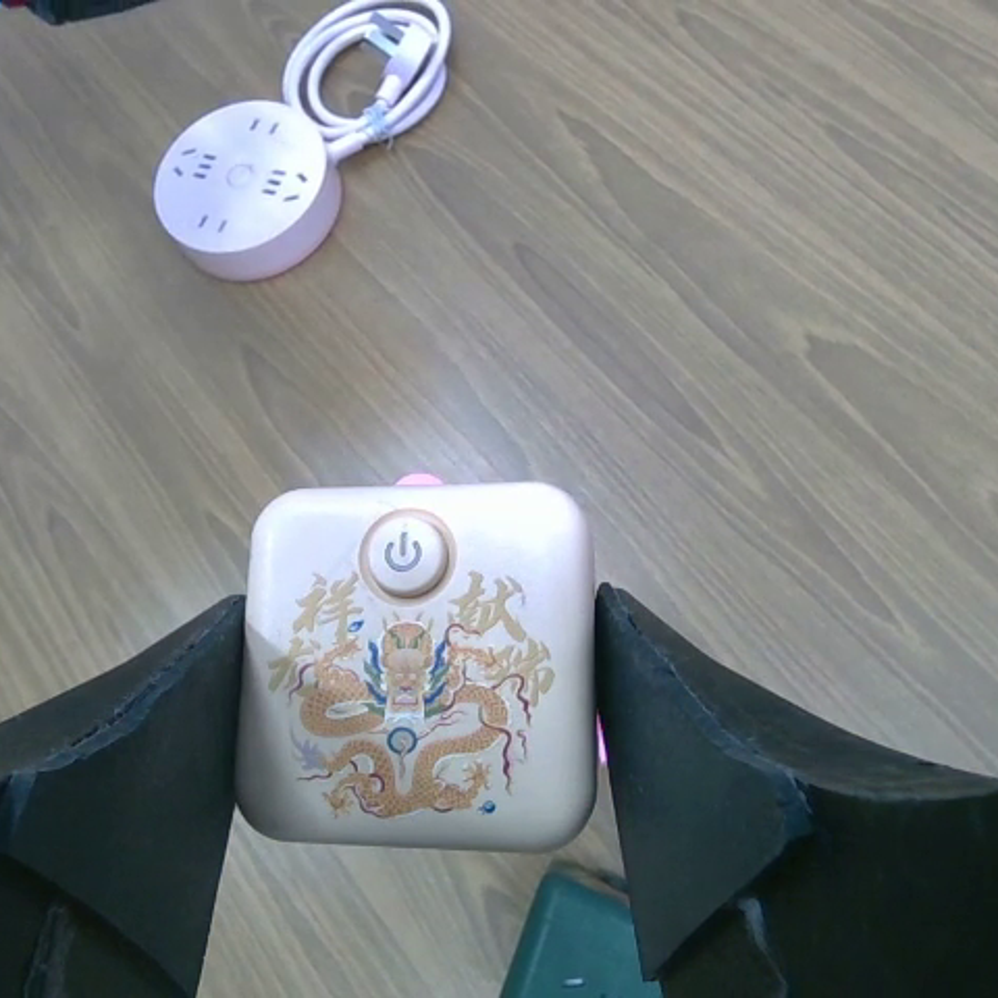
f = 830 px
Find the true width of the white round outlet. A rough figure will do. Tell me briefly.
Around 9 cm across.

